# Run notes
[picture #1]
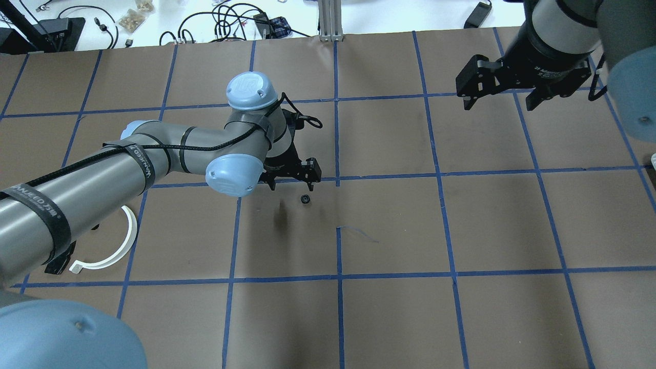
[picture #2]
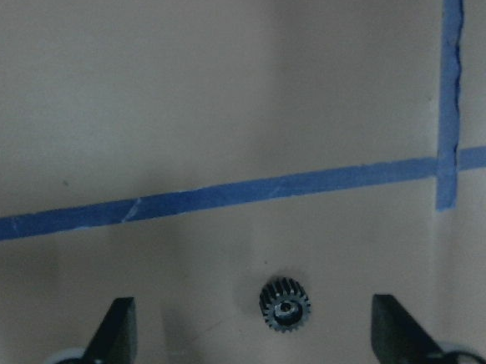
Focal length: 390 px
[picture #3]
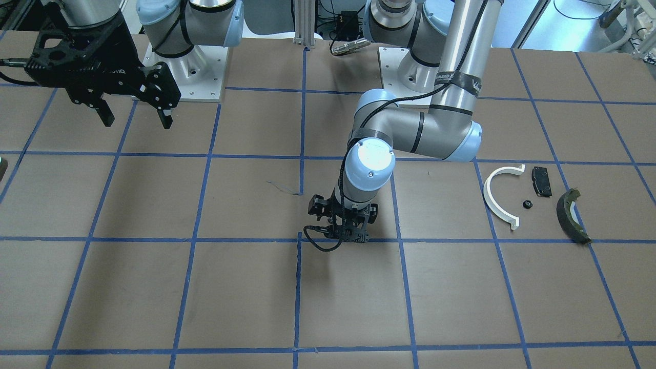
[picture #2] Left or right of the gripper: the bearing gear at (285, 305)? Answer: right
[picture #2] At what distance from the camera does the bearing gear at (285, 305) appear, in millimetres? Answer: 179
